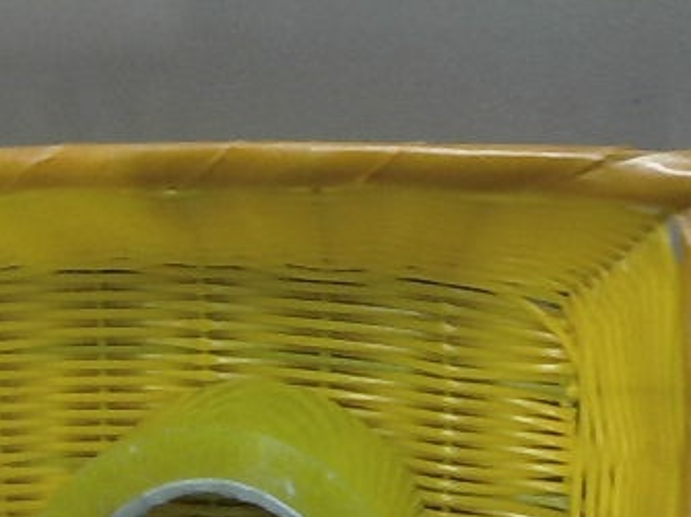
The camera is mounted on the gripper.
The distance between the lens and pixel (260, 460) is 25.4 cm.
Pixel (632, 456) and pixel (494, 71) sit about 12.4 cm from each other.
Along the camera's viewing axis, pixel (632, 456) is 25.9 cm out.
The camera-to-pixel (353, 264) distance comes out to 29.1 cm.
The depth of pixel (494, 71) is 29.6 cm.
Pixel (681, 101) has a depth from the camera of 28.8 cm.
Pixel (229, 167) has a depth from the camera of 23.9 cm.
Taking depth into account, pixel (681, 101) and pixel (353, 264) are 11.4 cm apart.
